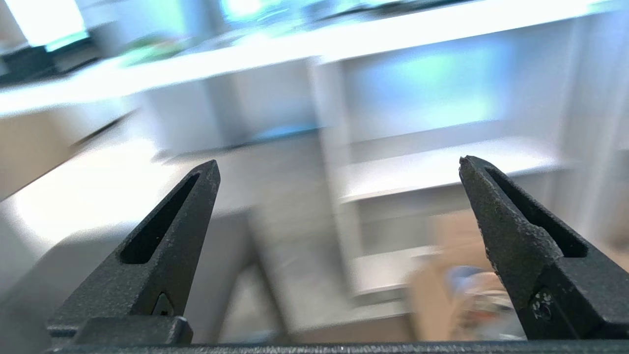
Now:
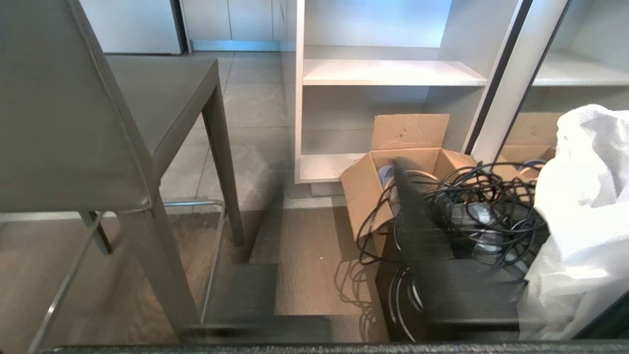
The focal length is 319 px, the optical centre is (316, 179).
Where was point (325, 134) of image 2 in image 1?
[381, 226]
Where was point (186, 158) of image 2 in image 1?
hidden
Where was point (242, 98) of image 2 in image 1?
[293, 186]
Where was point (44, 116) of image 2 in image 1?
out of view
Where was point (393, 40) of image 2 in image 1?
[441, 123]
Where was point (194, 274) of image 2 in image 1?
out of view
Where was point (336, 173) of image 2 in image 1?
[399, 277]
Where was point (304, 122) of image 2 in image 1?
[357, 215]
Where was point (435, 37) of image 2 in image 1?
[488, 113]
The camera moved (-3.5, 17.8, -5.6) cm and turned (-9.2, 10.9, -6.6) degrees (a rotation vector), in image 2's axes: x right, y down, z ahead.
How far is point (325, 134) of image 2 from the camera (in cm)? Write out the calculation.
In image 1: (381, 226)
Lens distortion: small
Corrected for the turn = (381, 226) rotated by (9.2, -10.9, 6.6) degrees = (316, 177)
Shift in y = 177 - 134 = 43 px
Pixels from centre = 177 - 179 = -2 px
Depth = (focal length × move down - pixels from centre × move ahead) / shift = (319 × 17.8 - (-2) × (-5.6)) / 43 = (5678.2 - 11.2) / 43 = 5667 / 43 = 131.8 cm
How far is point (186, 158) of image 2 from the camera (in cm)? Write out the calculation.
In image 1: hidden, so can't triangulate
Depth ≈ 131.9 cm
